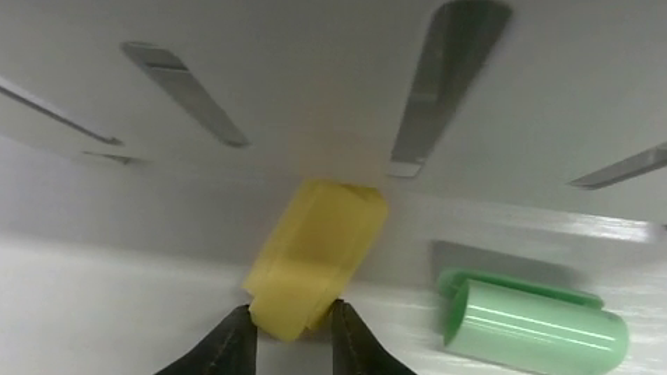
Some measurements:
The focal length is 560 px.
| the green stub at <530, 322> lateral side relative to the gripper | Right. |
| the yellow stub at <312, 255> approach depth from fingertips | 0.6 centimeters. |
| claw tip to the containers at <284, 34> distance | 10.7 centimeters. |
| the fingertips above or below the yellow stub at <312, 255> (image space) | Below. |
